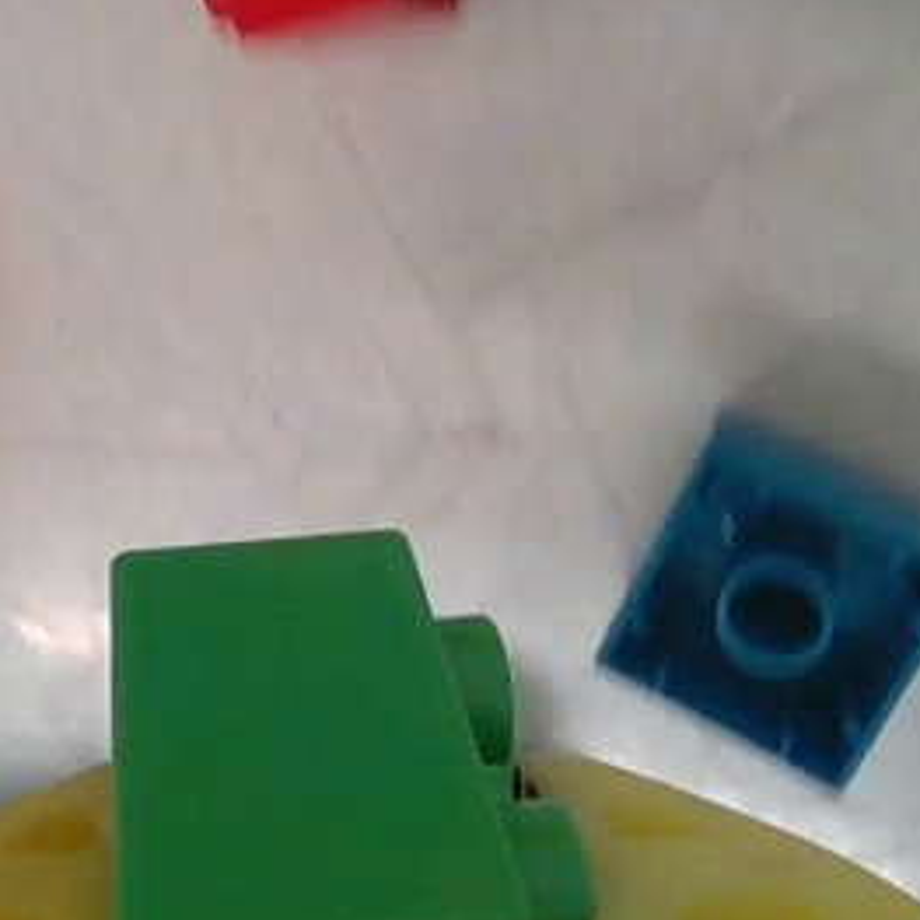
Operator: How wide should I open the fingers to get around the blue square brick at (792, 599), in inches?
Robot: Around 1.2 in.
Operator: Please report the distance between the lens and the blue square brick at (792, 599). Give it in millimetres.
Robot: Around 161 mm.
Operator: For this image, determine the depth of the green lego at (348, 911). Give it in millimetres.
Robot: Around 62 mm.
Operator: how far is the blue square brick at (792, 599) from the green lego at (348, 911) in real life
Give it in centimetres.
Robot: Around 11.4 cm.
